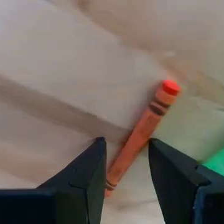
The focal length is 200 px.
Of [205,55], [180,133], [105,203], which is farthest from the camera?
[105,203]

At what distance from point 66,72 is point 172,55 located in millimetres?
45

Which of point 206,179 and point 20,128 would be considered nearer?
point 206,179

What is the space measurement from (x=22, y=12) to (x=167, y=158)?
7.7cm

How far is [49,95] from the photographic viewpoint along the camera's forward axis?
0.092 m

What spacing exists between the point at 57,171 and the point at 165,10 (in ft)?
0.340

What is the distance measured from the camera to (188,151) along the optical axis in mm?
120

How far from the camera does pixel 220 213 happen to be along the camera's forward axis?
0.048 m

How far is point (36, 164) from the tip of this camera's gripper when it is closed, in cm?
5.7

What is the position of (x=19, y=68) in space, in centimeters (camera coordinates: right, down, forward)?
(-3.9, -1.8, 8.3)

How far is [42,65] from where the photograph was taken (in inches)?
3.28

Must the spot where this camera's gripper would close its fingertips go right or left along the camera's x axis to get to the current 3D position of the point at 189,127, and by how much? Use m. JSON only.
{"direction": "right", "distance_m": 0.032}

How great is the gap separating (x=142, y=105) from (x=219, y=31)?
4.4cm

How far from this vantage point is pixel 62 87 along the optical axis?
0.090 m

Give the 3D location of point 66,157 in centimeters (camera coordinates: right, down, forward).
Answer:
(-2.7, 2.6, 11.7)

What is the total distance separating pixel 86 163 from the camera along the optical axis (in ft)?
0.243

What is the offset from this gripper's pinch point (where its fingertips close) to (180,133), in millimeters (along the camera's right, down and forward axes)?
(28, -7, 2)

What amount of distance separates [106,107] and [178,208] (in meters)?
0.052

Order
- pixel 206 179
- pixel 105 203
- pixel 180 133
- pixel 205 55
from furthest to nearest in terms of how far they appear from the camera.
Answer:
pixel 105 203 > pixel 180 133 > pixel 205 55 > pixel 206 179

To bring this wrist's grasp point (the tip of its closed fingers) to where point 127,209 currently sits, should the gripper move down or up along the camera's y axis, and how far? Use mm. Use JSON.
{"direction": "down", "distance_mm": 57}

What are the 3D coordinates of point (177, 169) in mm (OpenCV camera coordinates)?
(23, 20, 70)

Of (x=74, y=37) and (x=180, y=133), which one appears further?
(x=180, y=133)

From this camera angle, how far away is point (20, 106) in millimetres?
94

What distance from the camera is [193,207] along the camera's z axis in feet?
0.198

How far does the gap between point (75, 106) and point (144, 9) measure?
5.1cm

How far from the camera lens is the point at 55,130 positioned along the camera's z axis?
0.105 metres
